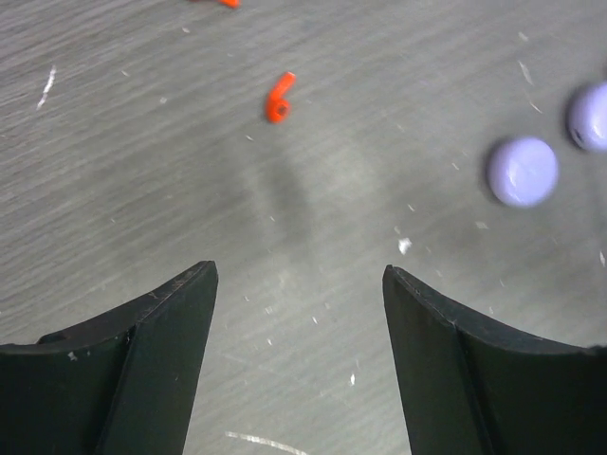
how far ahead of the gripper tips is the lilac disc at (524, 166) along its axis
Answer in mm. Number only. 115
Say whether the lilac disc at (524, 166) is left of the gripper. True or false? false
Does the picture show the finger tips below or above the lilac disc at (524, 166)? below
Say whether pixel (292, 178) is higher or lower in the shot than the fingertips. higher
